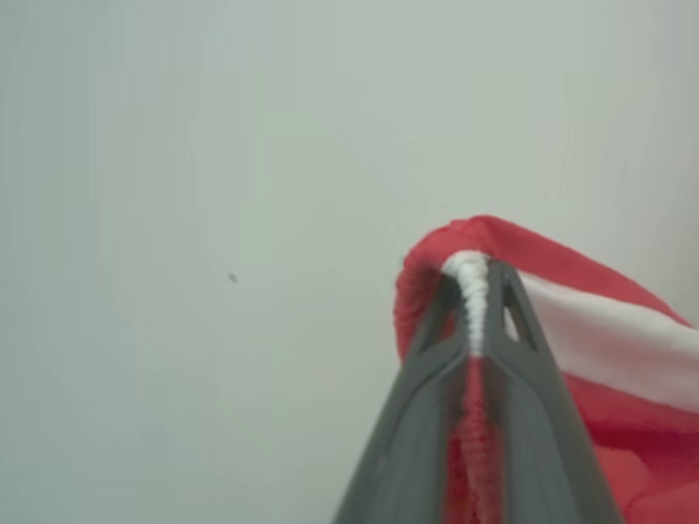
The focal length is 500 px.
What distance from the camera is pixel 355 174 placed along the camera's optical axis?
17.70 inches

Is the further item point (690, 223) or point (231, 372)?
point (690, 223)

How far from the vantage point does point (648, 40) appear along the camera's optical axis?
19.95 inches

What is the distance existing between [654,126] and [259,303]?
0.491m

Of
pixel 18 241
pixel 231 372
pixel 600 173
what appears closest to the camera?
pixel 18 241

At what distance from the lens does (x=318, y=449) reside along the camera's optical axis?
481mm

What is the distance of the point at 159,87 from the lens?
1.321ft

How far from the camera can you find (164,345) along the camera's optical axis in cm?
43.3

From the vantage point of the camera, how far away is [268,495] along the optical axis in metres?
0.476

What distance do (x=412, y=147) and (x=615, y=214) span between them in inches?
10.69

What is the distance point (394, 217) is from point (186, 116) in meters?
0.185

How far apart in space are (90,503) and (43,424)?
0.076 metres

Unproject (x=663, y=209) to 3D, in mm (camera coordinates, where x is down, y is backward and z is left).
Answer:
(-69, -556, -397)

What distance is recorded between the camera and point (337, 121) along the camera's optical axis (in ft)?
1.438

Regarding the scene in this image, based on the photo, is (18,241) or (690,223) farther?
(690,223)

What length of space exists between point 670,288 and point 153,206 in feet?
1.962

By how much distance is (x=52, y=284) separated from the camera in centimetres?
40.7

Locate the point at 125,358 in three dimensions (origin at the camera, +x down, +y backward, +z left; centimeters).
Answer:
(7.5, -42.7, 16.9)

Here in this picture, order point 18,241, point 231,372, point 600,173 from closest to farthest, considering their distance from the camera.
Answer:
point 18,241, point 231,372, point 600,173

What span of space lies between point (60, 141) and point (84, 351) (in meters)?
0.154

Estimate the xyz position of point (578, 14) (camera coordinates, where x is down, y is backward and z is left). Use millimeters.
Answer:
(-264, -477, -238)

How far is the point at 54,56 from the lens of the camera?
1.262 ft

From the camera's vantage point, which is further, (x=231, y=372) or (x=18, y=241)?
(x=231, y=372)
